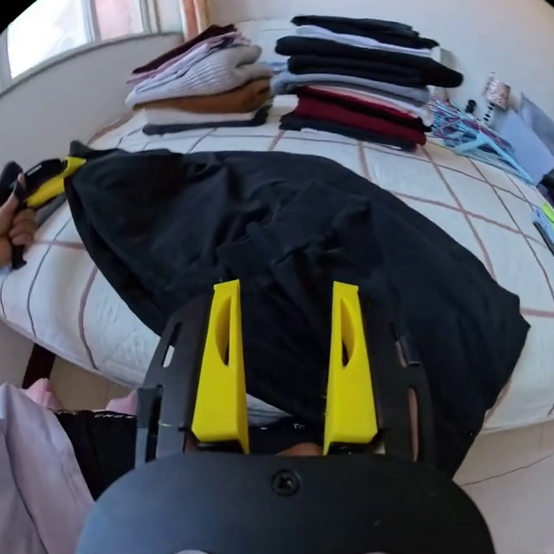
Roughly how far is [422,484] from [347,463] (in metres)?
0.021

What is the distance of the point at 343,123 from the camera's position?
18.06 inches

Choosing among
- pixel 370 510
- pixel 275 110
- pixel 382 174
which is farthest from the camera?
pixel 275 110

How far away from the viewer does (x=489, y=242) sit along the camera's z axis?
27.8cm

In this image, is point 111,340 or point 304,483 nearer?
point 304,483

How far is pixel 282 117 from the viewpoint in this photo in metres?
0.503

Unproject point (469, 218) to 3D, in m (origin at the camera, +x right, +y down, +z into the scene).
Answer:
(0.338, -0.120, 0.313)

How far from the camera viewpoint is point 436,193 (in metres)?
0.351

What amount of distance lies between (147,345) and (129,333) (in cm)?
3.0

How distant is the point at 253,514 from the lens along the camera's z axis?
3.1 centimetres

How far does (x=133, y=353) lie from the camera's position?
0.739ft

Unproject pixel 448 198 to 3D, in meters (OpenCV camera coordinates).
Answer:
(0.318, -0.163, 0.346)

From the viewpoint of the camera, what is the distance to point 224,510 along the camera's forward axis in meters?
0.032

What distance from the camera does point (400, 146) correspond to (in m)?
0.451

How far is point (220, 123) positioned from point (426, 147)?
0.560 meters

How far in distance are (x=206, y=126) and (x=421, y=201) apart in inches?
21.54

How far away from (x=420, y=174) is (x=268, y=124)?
391 millimetres

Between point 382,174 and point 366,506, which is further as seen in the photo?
point 382,174

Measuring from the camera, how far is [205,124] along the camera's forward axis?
1.735 feet

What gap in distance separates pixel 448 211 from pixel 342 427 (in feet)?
1.364

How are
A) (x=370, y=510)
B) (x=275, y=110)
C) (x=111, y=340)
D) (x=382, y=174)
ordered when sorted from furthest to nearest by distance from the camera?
1. (x=275, y=110)
2. (x=382, y=174)
3. (x=111, y=340)
4. (x=370, y=510)

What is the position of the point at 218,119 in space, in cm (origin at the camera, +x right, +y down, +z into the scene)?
(-15.5, -41.3, 51.7)

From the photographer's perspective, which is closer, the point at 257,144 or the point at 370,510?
the point at 370,510
